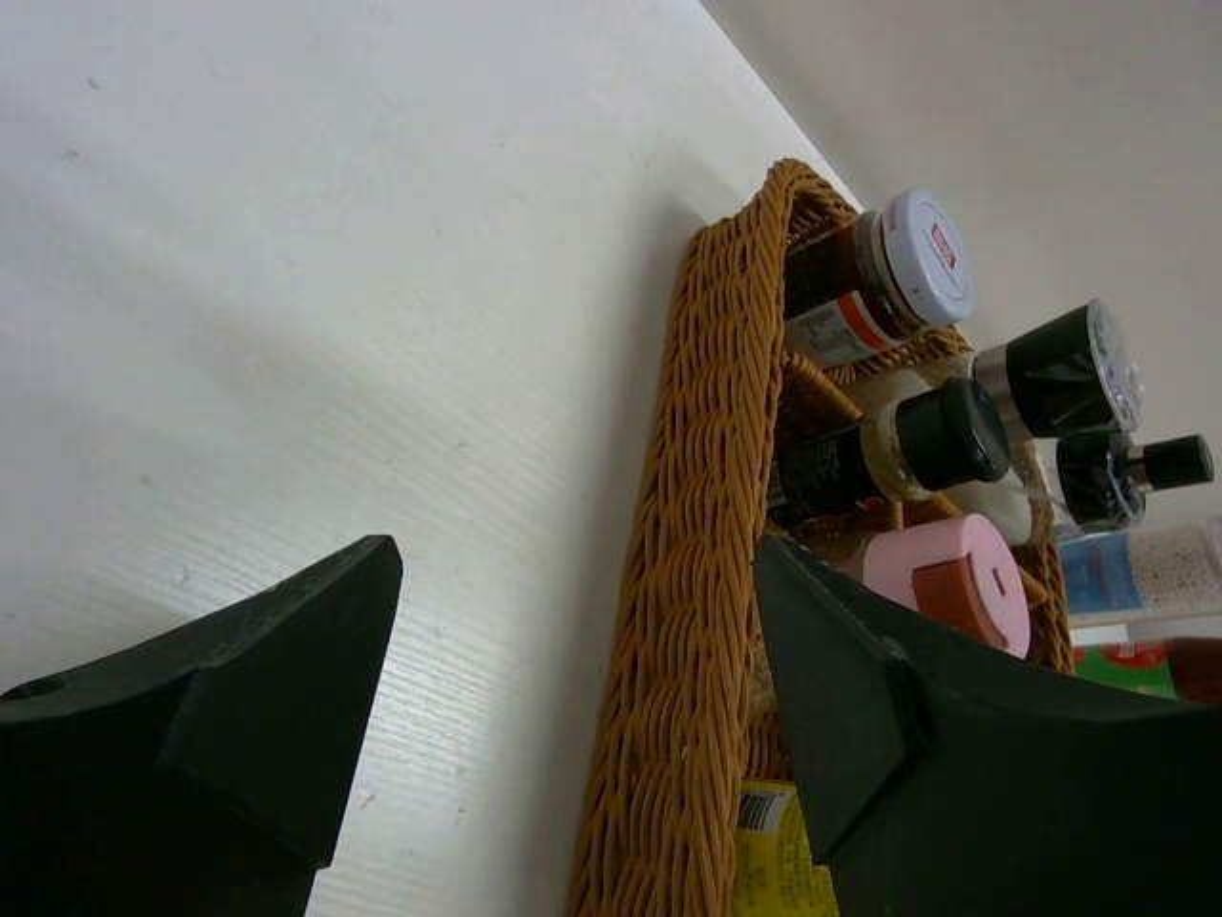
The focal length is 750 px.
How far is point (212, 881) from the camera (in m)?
0.080
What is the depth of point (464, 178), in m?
0.284
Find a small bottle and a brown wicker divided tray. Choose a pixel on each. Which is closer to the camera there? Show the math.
Small bottle: pixel (884, 277), depth ≈ 31.1 cm
Brown wicker divided tray: pixel (680, 734), depth ≈ 22.2 cm
Depths: 22.2 < 31.1
Closer: brown wicker divided tray
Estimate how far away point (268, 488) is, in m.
0.202
